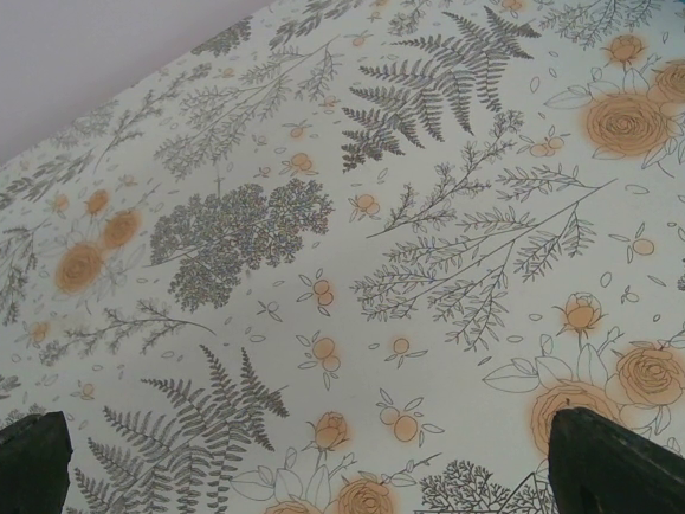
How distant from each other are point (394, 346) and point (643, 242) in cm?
13.6

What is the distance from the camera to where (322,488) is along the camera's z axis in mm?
255

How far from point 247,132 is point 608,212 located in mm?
237

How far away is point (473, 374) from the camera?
263 mm

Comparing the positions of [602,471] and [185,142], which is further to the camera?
[185,142]

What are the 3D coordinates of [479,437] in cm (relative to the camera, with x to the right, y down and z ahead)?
(6.4, 8.6, 25.0)

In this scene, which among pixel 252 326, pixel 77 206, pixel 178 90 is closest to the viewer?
pixel 252 326

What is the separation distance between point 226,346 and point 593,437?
244mm

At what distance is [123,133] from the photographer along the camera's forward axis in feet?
1.32

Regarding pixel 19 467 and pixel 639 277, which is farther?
pixel 639 277

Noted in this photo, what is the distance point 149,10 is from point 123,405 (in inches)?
11.93

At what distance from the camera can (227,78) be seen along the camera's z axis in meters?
0.40

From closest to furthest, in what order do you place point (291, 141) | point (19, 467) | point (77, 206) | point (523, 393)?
point (19, 467) < point (523, 393) < point (291, 141) < point (77, 206)

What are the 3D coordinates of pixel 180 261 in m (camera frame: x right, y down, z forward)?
(-0.109, 0.003, 0.335)

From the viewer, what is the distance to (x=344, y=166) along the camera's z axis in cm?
33.7

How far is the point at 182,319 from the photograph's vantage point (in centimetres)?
31.6

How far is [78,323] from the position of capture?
333 millimetres

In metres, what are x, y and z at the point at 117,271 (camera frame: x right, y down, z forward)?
(-0.157, 0.010, 0.344)

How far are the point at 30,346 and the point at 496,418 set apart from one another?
0.30 m

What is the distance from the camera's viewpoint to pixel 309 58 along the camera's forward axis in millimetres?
387

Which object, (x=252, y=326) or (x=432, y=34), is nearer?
(x=252, y=326)

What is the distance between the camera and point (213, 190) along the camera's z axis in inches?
13.97

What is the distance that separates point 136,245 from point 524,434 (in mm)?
268
